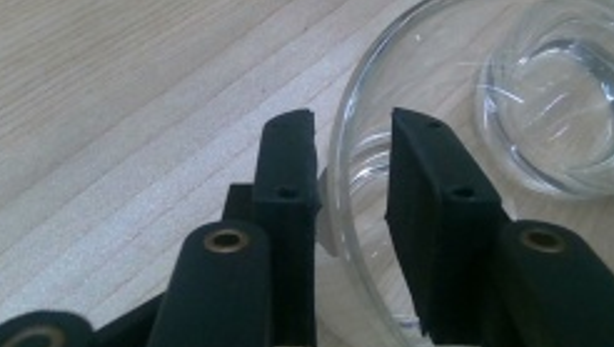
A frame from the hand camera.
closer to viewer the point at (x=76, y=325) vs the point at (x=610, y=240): The point at (x=76, y=325)
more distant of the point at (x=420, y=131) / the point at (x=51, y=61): The point at (x=51, y=61)
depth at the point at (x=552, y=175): 0.164 m
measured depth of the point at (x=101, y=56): 0.165 m
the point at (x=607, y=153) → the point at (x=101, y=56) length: 0.160 m
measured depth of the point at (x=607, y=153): 0.168 m
